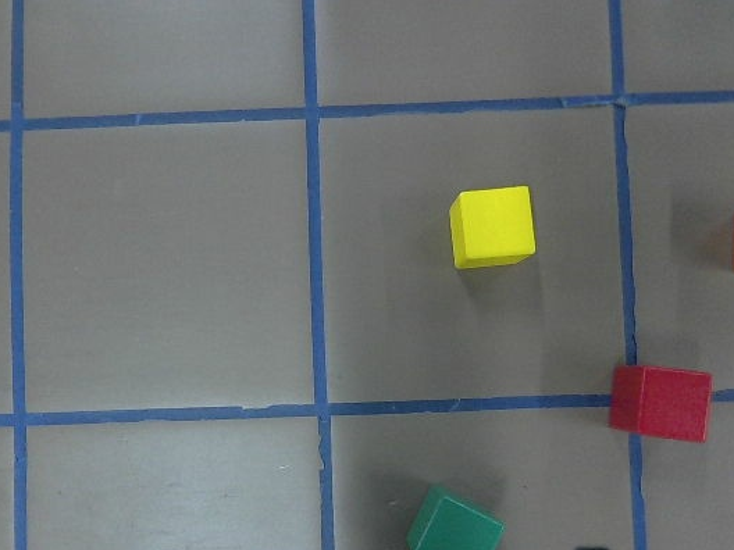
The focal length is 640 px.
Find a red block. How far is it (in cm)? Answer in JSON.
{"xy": [661, 402], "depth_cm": 44.8}
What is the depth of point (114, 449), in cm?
50.6
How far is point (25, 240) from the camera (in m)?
0.516
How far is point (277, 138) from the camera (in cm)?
51.6
